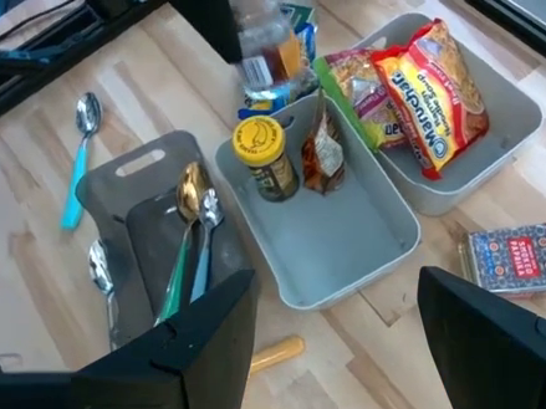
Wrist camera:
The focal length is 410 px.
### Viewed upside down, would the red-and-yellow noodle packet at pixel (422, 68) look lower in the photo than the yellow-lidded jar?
yes

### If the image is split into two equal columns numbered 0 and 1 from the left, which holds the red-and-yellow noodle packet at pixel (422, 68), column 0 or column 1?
column 1

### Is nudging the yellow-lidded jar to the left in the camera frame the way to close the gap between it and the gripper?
no

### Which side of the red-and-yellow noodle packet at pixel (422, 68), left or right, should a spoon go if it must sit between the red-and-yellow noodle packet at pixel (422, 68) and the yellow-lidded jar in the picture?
left

